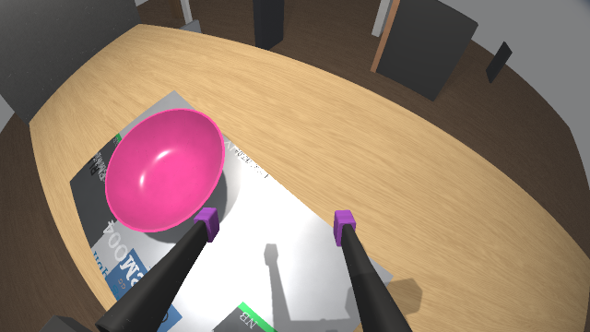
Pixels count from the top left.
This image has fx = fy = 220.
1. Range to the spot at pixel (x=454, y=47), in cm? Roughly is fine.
~107 centimeters
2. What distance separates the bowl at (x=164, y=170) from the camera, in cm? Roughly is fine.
~26 centimeters
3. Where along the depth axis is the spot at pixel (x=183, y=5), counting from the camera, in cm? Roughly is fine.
~134 centimeters
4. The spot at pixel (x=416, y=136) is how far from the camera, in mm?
~322 millimeters
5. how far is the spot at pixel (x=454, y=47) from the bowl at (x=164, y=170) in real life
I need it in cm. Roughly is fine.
~170 centimeters
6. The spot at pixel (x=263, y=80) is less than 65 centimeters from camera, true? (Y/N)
Y
